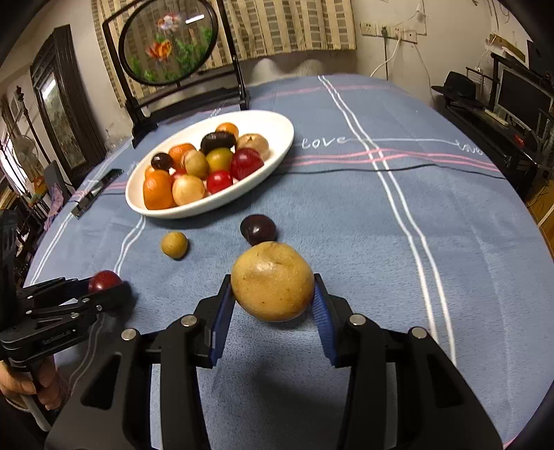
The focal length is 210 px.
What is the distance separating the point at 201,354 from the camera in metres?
0.061

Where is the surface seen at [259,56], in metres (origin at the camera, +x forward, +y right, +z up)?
(0.861, -0.078, 0.892)

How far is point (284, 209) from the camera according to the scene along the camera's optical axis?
207 mm

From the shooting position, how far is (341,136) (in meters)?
0.275

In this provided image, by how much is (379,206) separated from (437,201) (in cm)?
6.9

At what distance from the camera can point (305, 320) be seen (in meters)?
0.134

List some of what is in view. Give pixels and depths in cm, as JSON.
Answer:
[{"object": "yellow-brown fruit", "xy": [273, 281], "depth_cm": 9.7}]

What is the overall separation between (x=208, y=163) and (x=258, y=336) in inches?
7.28

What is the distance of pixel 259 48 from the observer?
0.812 meters

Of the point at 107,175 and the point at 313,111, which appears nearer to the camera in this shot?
the point at 313,111

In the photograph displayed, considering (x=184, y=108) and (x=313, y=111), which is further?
(x=184, y=108)

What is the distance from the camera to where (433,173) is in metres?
0.191

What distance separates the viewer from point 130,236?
0.230m

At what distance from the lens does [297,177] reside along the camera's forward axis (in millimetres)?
235

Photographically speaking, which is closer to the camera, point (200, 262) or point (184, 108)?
point (200, 262)

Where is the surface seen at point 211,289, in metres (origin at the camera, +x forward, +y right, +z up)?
(0.164, -0.051, -0.052)

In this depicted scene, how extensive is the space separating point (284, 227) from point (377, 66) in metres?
1.195

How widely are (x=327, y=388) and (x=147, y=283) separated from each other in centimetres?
18.0
